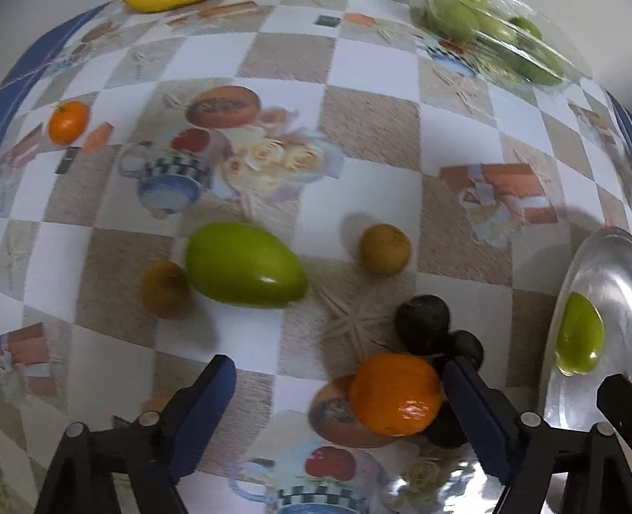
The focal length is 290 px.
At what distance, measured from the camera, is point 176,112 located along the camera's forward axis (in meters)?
0.171

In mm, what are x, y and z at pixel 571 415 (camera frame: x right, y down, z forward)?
(186, 114, 130)

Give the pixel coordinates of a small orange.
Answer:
[68, 122]

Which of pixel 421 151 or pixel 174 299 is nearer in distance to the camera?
pixel 174 299

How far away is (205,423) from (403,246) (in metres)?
0.111

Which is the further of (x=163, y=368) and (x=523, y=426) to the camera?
(x=163, y=368)

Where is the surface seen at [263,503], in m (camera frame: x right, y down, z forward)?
(-0.031, 0.129, 0.114)

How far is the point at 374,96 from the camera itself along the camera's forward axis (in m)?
0.179

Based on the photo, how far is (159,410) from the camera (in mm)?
125

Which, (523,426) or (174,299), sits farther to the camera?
(174,299)

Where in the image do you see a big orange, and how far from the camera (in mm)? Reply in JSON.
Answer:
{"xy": [394, 400], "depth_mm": 103}

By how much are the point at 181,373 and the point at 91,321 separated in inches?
2.69

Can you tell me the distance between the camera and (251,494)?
4.52 inches

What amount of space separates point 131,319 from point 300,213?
0.111 meters

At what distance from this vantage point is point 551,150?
0.184 meters

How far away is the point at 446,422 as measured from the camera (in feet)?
0.377

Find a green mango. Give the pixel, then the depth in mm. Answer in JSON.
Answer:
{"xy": [244, 265], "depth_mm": 116}

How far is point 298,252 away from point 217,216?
1.97 inches

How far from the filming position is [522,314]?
147 mm

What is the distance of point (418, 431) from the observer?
106 mm
